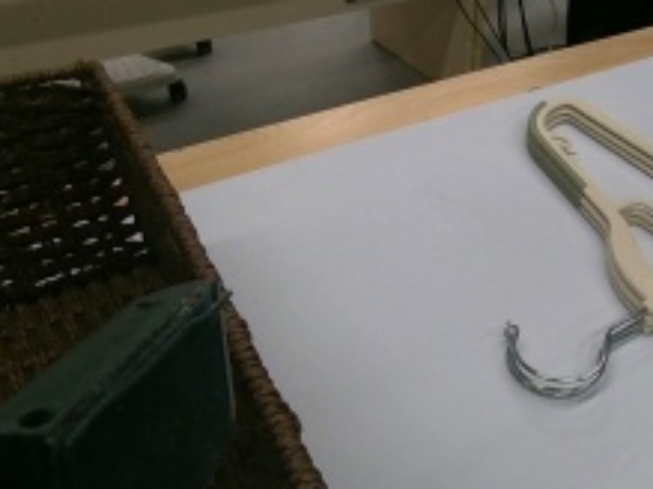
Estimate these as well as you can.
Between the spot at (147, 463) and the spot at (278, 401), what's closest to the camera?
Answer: spot at (147, 463)
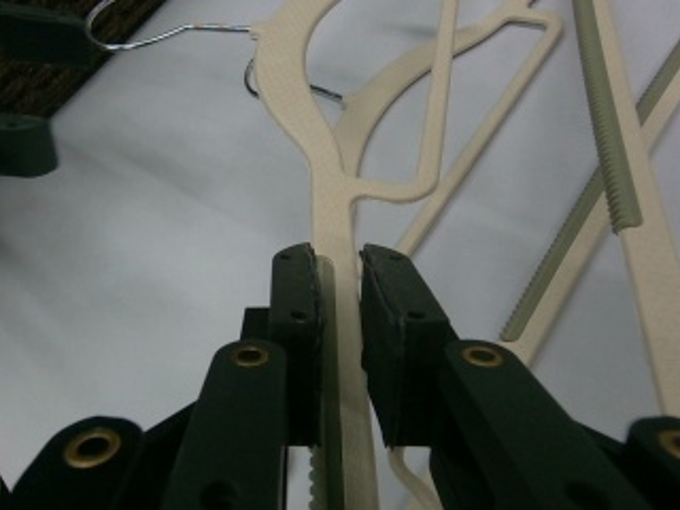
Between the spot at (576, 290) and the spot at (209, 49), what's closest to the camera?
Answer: spot at (576, 290)
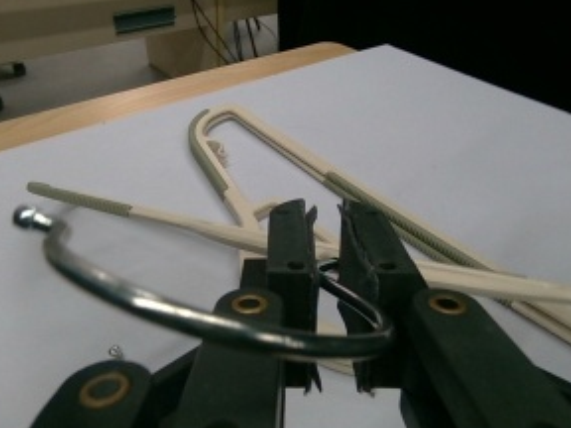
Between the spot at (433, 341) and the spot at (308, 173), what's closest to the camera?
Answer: spot at (433, 341)
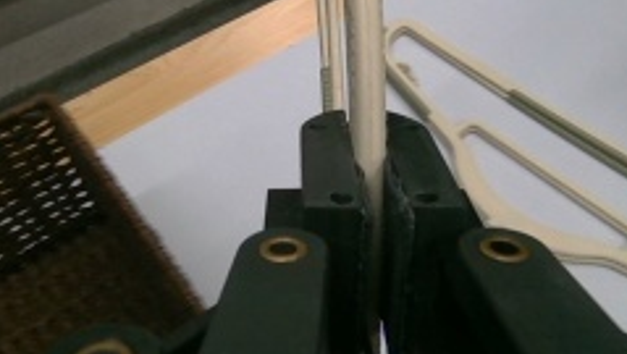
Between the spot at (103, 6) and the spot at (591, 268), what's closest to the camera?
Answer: spot at (591, 268)
